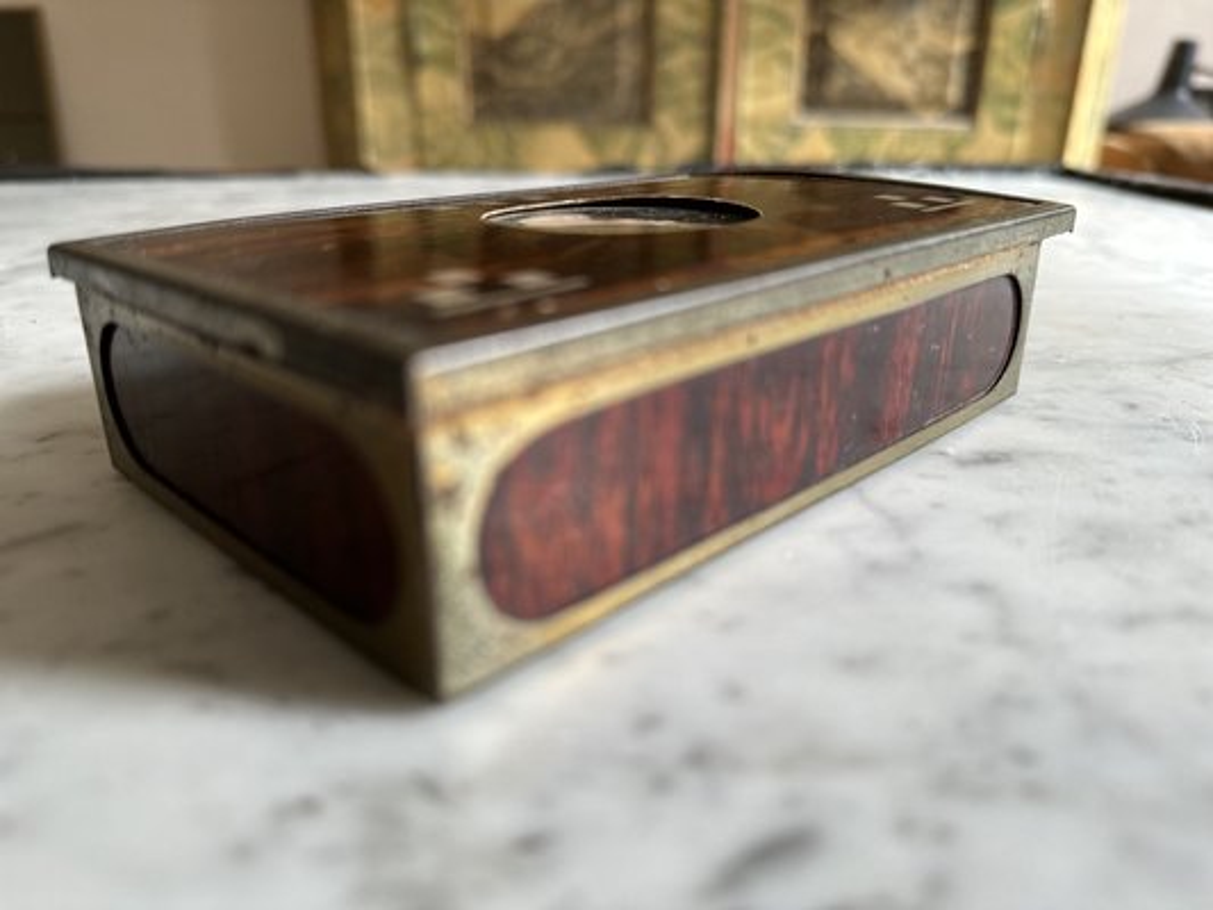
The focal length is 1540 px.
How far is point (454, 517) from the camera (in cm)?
14.8
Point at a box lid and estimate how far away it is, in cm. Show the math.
Location: (533, 265)
Opposite edges: (60, 274), (1070, 210)
Span in pixels = √((1070 - 60)² + (274 - 210)²) = 1012 px
Real span ≈ 11.8 cm
Depth = focal length · real span / span in pixels = 1540 · 11.8 / 1012 = 18.0 cm
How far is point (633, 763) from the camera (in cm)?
14.8
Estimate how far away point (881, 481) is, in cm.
20.6
